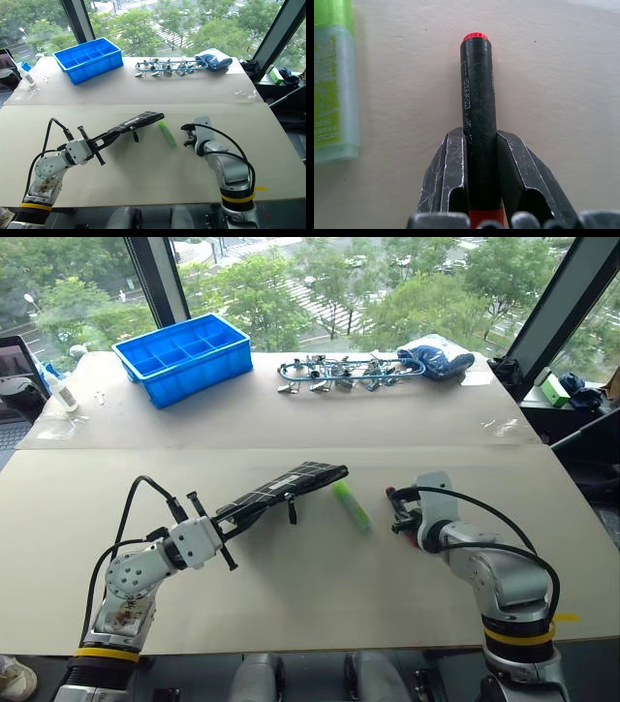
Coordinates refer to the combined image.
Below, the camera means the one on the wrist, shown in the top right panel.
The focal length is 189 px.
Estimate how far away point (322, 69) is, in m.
0.093
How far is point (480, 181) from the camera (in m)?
0.085
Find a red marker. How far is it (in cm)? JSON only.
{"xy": [478, 118], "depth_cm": 9.1}
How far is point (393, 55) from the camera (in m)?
0.115
